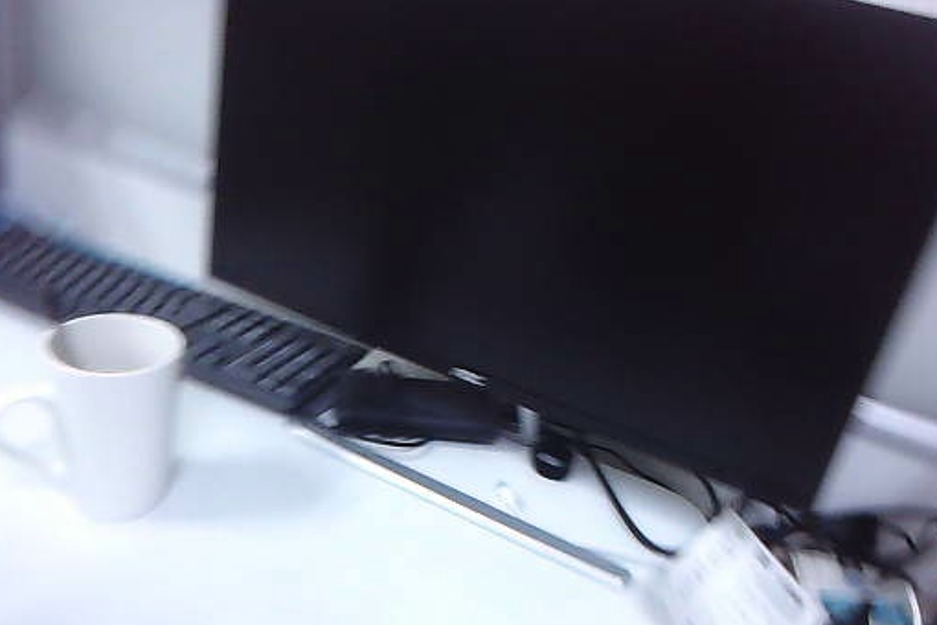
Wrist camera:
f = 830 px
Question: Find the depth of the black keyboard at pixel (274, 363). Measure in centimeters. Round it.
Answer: Looks like 76 cm.

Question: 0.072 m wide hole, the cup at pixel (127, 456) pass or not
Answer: no

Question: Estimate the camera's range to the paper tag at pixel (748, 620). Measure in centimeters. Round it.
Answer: That's 61 cm.

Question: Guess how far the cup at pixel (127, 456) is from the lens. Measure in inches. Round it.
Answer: Close to 22 in.

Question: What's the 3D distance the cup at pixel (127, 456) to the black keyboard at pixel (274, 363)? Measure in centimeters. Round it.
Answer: My estimate is 22 cm.

